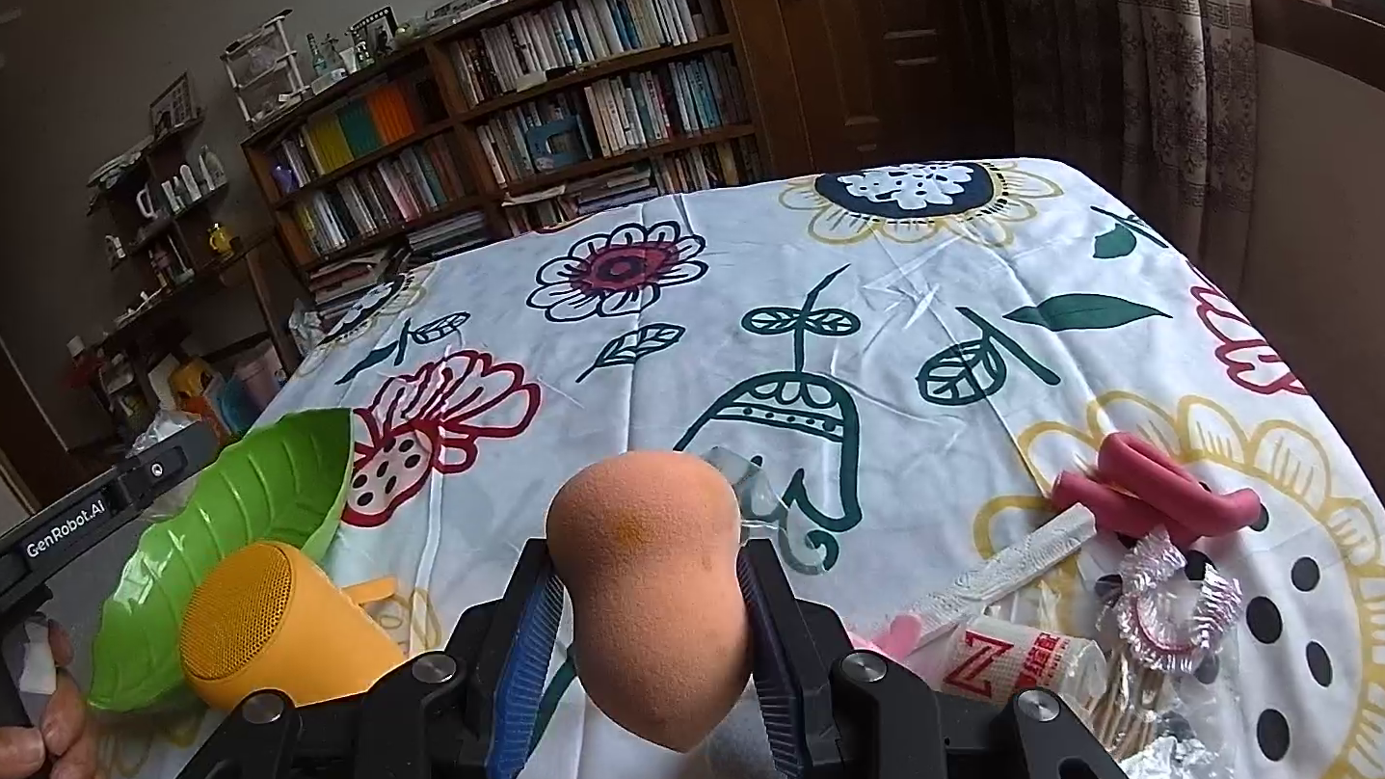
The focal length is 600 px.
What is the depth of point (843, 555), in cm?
21.5
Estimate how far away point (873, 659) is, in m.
0.079
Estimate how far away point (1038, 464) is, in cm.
21.5
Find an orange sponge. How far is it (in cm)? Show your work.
Position in the image: (641, 528)
Edges: (575, 621), (737, 582)
Apparent size = sqrt((737 - 575)**2 + (621 - 582)**2) = 167 px
True size ~ 3.0 cm
Depth = focal length * true size / apparent size = 600 * 3.0 / 167 = 10.8 cm
